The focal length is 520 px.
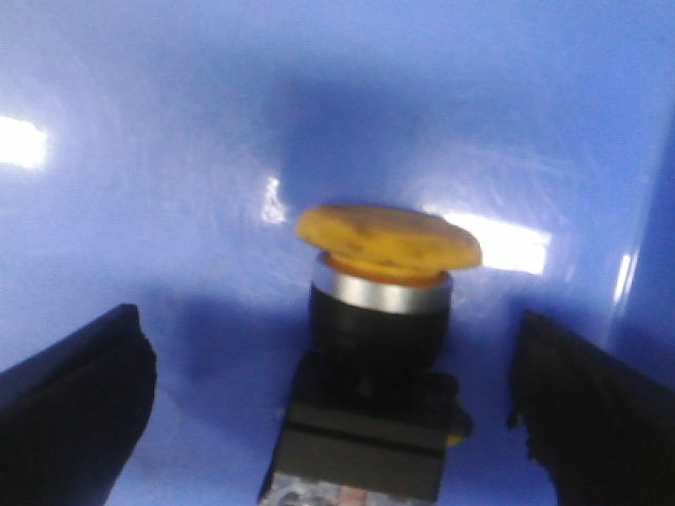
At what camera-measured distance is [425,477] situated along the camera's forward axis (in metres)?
0.096

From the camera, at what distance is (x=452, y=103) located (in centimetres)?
12.2

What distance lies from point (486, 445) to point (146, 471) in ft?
0.284

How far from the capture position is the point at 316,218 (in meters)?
0.109

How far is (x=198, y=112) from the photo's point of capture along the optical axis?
123 mm

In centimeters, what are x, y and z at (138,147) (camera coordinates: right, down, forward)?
(-4.8, -2.0, 12.4)

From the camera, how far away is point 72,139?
12.5 centimetres

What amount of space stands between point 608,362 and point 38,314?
127 millimetres

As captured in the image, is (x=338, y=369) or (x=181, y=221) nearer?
(x=338, y=369)

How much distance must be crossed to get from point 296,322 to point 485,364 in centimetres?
4.8

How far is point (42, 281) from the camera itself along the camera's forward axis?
13.0 centimetres

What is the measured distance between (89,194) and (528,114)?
107mm

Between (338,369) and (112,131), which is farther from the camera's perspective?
(112,131)

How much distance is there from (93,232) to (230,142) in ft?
0.133

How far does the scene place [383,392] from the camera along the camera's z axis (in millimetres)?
104

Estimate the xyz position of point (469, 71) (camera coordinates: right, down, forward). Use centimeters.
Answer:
(3.1, -3.7, 12.2)

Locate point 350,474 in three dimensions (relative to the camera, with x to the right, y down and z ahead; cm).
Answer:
(0.2, 4.5, 9.6)

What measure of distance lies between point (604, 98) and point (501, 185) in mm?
32

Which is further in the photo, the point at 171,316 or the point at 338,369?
the point at 171,316

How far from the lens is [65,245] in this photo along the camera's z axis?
0.128 m

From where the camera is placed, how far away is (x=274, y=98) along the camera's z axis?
0.401 ft
